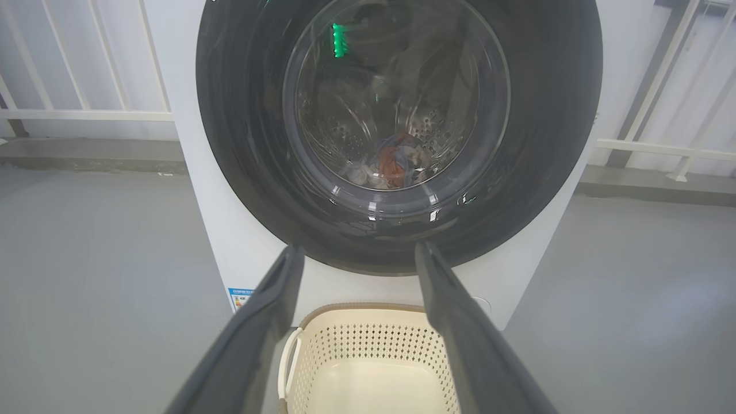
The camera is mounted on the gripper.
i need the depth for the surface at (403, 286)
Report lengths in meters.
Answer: 0.521 m
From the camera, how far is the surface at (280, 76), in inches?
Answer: 13.7 in
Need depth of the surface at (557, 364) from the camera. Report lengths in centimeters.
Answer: 55.3 cm
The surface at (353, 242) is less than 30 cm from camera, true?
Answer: no
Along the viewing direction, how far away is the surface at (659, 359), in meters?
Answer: 0.564 m
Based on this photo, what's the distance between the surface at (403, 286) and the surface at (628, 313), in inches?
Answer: 24.7 in
